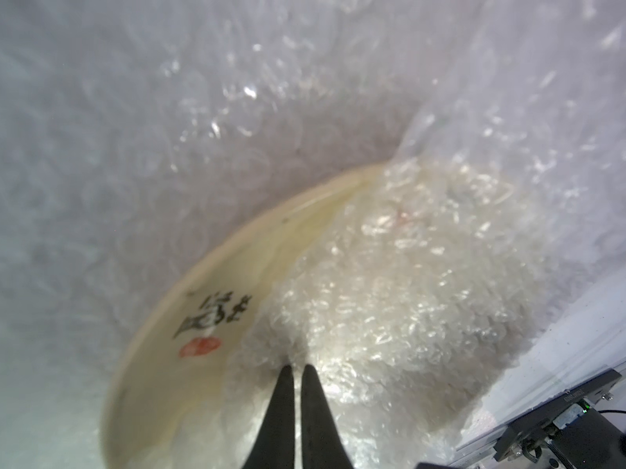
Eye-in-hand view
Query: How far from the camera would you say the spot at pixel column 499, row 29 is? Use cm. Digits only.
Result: 6.1
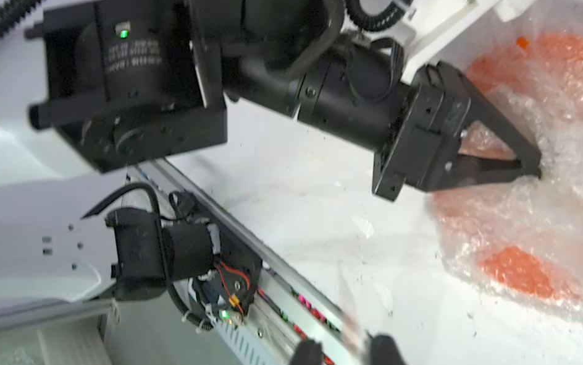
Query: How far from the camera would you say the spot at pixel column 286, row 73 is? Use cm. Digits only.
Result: 21.8
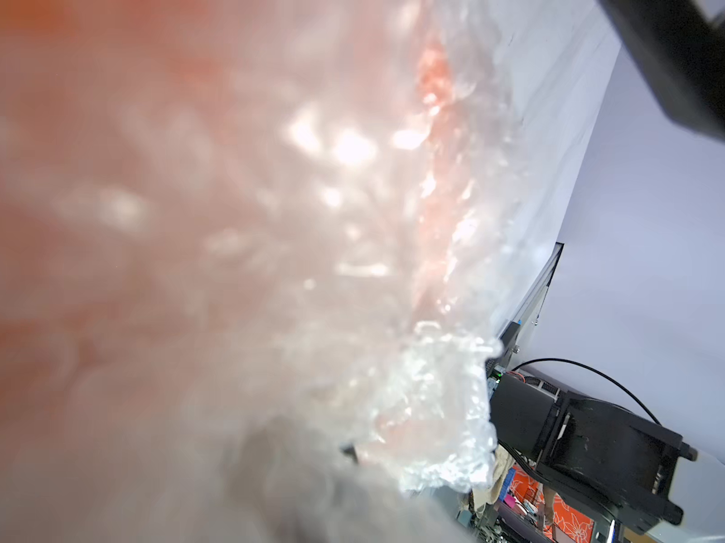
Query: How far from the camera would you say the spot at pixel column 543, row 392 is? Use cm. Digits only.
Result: 35.1
